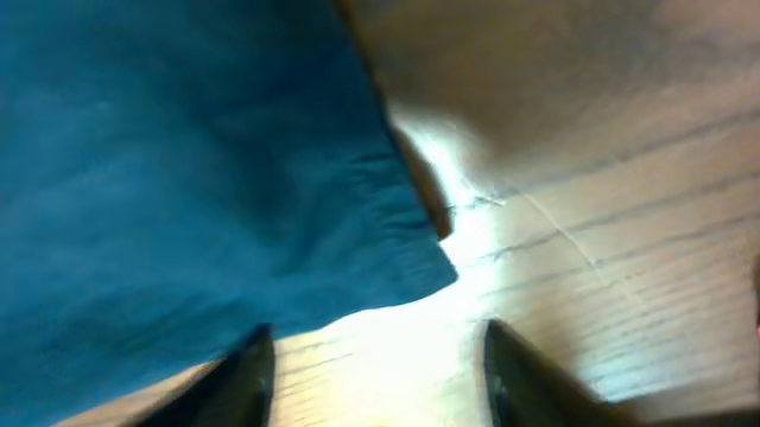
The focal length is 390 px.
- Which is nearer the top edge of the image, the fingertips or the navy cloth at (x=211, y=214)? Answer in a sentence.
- The navy cloth at (x=211, y=214) is nearer the top of the image than the fingertips.
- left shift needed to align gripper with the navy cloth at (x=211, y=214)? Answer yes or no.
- yes
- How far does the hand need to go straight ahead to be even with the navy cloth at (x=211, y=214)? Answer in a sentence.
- The fingertips would draw level with the navy cloth at (x=211, y=214) after a forward move of 5.0 cm.
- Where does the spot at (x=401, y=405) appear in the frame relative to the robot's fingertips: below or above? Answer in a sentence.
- The spot at (x=401, y=405) appears below the robot's fingertips in the frame.
